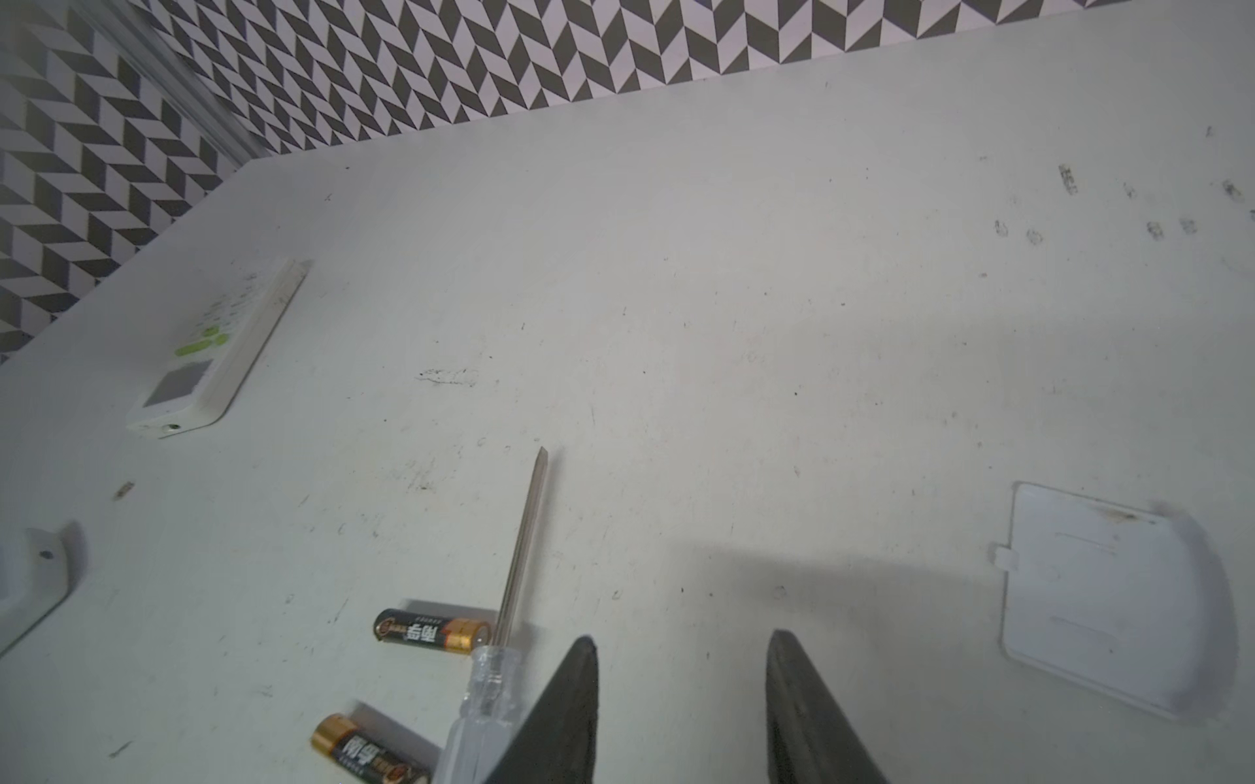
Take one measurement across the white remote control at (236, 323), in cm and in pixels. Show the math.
True span: about 15.1 cm
Edge pixels: (160, 436), (281, 259)
Span in the image = sqrt((281 - 160)^2 + (436 - 259)^2) = 214 px
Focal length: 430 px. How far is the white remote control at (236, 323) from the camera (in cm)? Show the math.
Distance from the camera = focal length * true span / span in the image = 430 * 15.1 / 214 = 30.3 cm
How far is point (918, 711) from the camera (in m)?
0.11
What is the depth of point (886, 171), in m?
0.23
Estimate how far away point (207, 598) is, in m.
0.20
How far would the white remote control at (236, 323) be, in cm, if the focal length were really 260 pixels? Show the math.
Distance from the camera = focal length * true span / span in the image = 260 * 15.1 / 214 = 18.3 cm
